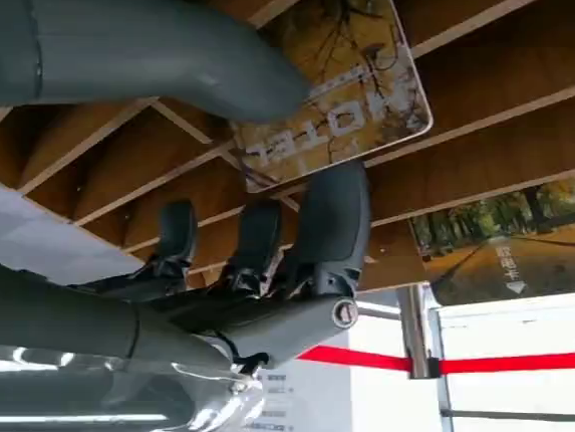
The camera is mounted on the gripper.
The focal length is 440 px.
| the point at (234,195) depth (centimetres) | 16.7 |
| point-to-point distance the card at pixel (333,88)–the point at (470,62) (centimetres) | 4.8 |
| the card at pixel (333,88) depth estimate (centimetres) | 11.3 |
| the point at (367,86) distance from the point at (398,100) (centimetres) | 0.9 |
| the point at (462,81) observed depth (centimetres) | 13.0 |
| distance camera to the point at (391,281) (centimetres) | 17.8 |
| the point at (470,62) camera distance (centimetres) | 13.1 |
| the point at (154,205) vs the point at (398,100) farther | point at (154,205) |
